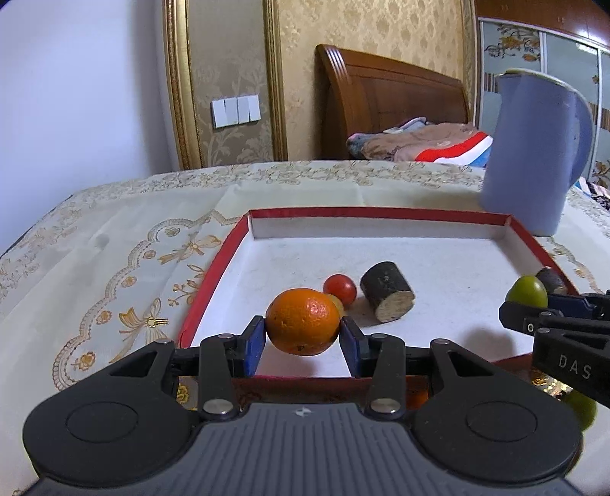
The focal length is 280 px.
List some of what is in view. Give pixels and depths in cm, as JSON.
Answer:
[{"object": "short dark cylinder", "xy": [387, 297], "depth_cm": 19.3}, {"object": "small red tomato", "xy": [340, 288], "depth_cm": 21.6}, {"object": "shallow red-rimmed tray", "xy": [214, 275], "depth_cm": 22.4}, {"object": "table", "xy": [114, 244], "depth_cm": 33.0}, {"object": "bed headboard", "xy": [385, 111], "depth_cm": 124.8}]

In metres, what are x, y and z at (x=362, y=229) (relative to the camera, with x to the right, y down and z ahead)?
(0.066, -0.027, 0.305)

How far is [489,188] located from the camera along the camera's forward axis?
0.362m

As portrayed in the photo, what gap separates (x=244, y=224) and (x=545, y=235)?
423 millimetres

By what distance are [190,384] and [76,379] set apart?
0.362ft

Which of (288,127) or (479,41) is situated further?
(479,41)

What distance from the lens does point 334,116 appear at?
1095mm

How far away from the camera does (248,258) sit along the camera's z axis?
28.5cm

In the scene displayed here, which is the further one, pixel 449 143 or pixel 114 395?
pixel 449 143

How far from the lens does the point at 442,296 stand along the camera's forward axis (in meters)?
0.228

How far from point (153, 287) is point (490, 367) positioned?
0.280 m

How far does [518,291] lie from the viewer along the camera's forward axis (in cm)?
15.6

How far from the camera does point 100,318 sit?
21.9cm

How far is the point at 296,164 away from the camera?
1.822 feet

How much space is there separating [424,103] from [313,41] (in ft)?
2.966

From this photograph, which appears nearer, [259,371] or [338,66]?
[259,371]

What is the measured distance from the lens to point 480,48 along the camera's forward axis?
89.65 inches

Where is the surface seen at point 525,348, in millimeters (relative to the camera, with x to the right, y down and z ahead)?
(180, 76, 168)
